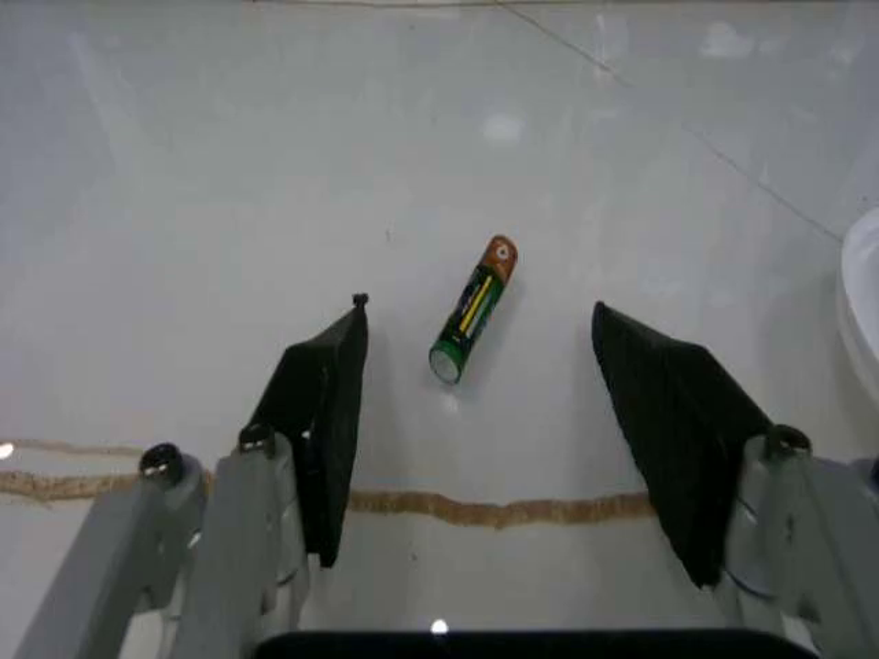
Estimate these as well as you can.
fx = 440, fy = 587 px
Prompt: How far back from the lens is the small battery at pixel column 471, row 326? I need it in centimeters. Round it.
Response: Roughly 12 centimeters from the viewpoint.

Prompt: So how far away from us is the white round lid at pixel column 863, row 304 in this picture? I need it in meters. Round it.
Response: 0.12 meters or so.

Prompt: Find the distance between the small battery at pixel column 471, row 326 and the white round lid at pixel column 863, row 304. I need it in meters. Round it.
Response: roughly 0.11 meters

